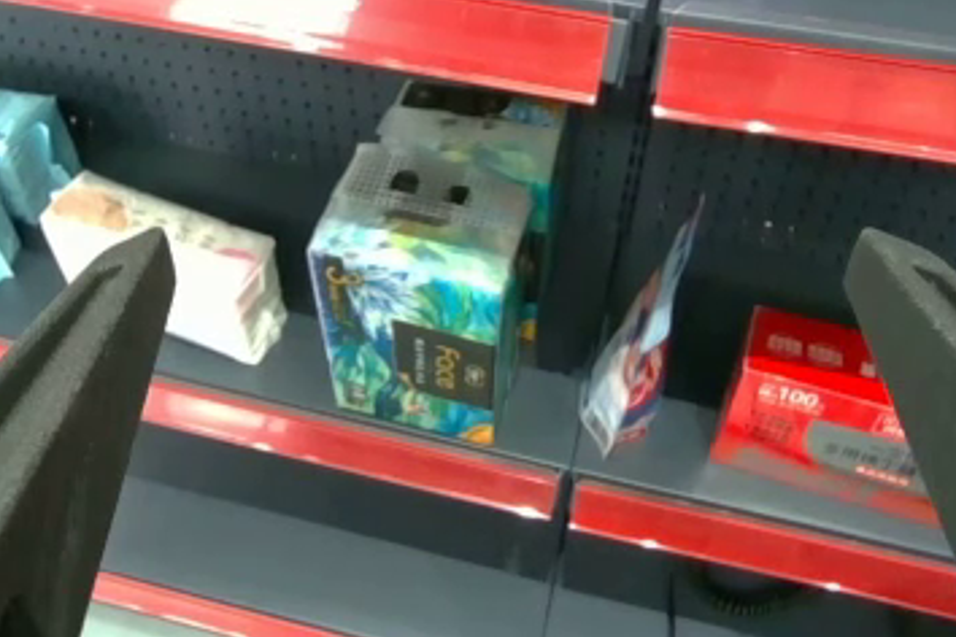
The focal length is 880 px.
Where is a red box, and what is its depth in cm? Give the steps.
Position in the image: (808, 400)
Endpoints: (818, 466), (842, 328)
Apparent span = √((842 − 818)² + (466 − 328)²) = 140 px
Real span ≈ 10.2 cm
Depth = focal length × real span / apparent span = 880 × 10.2 / 140 = 64.1 cm
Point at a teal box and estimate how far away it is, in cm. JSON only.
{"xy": [417, 238], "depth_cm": 56.7}
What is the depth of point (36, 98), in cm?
82.1
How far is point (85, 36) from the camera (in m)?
0.835
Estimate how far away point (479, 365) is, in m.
0.601
